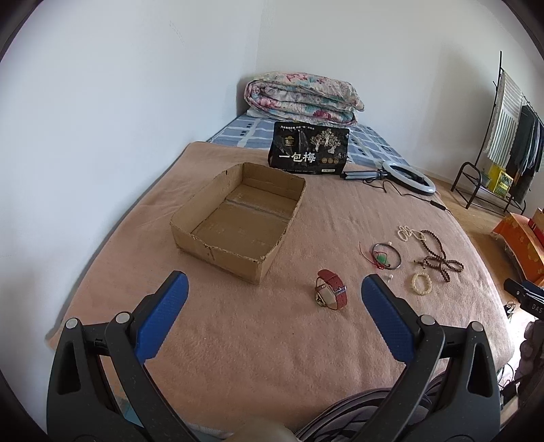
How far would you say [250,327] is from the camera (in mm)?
254

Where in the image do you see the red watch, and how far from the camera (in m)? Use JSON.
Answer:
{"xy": [330, 288], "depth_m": 0.265}

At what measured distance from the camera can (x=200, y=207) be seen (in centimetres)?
38.6

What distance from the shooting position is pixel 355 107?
1141 millimetres

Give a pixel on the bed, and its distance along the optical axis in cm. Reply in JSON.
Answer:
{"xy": [238, 340], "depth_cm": 23.7}

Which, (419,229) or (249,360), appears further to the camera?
(419,229)

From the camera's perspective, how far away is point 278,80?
3.444ft

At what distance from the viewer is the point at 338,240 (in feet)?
1.33

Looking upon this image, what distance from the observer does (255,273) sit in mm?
284

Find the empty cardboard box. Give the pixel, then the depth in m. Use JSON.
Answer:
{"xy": [238, 217], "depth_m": 0.420}

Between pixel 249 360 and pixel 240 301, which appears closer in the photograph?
pixel 249 360

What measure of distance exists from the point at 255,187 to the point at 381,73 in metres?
1.66

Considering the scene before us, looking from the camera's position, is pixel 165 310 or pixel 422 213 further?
pixel 422 213

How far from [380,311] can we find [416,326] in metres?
0.02

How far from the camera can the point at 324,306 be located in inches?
11.38

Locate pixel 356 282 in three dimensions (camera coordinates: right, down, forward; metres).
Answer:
(0.143, 0.118, 0.327)

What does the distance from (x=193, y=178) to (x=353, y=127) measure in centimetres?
131.4

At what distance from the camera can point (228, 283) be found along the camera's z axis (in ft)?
1.00

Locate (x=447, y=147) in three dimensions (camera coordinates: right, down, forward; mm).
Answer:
(1825, -692, 1536)

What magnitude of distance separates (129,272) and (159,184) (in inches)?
10.75
